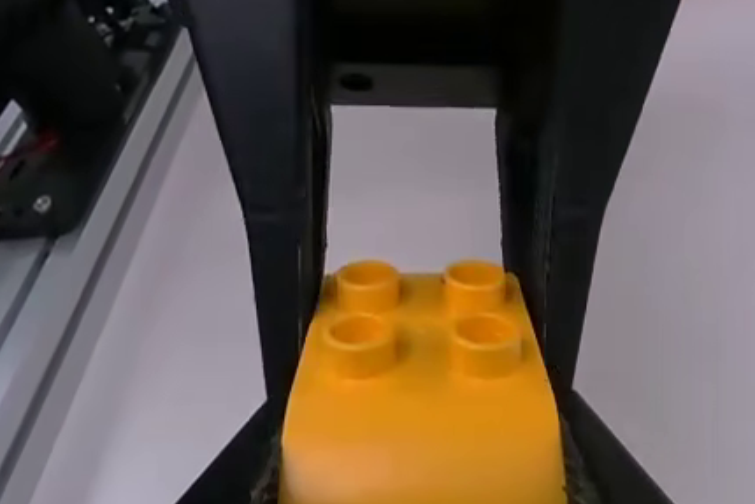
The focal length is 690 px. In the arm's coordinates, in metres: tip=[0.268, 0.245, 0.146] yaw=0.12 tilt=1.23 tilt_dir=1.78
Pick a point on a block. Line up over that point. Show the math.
Block: pixel (422, 494)
Spot straight below the gripper: (425, 429)
Error right in the image: about 0.003 m
Error up in the image: about -0.014 m
Image right, in the arm's axes = (cos(yaw), sin(yaw)) = (cos(0.12), sin(0.12)) = (0.993, 0.120)
Image up, in the arm's axes = (-sin(yaw), cos(yaw)) = (-0.120, 0.993)
Move = error right * image right + error up * image up = 0.003 * (0.993, 0.120) + (-0.014) * (-0.120, 0.993) = (0.005, -0.014) m
New position = tip + move = (0.268, 0.245) + (0.005, -0.014) = (0.273, 0.231) m
Distance to move = sqrt(0.005^2 + (-0.014)^2) = 0.015 m
Lined up to begin with (within 0.02 m)? 0.015 < 0.02, so yes
